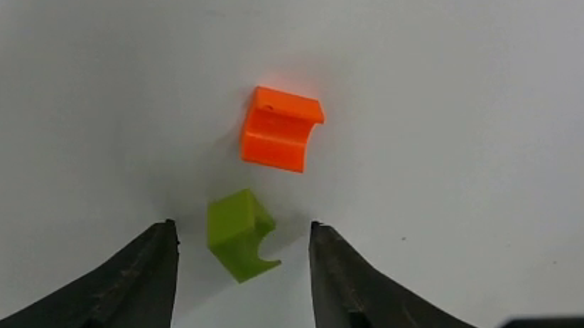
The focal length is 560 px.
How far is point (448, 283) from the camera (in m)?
0.175
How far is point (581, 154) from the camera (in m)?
0.150
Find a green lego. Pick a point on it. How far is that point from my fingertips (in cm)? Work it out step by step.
Where the fingertips would meet: pixel (241, 236), depth ~ 14.9 cm
Green lego: pixel (240, 222), depth ~ 14.0 cm
Forward = object depth - fingertip depth = 14.0 - 14.9 = -0.9 cm
Right of the fingertips ~ 0.0 cm
Down from the fingertips ~ -0.5 cm
Distance = sqrt(forward**2 + right**2 + down**2) = sqrt((-0.9)**2 + 0.0**2 + (-0.5)**2) = 1.0 cm
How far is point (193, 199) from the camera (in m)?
0.149
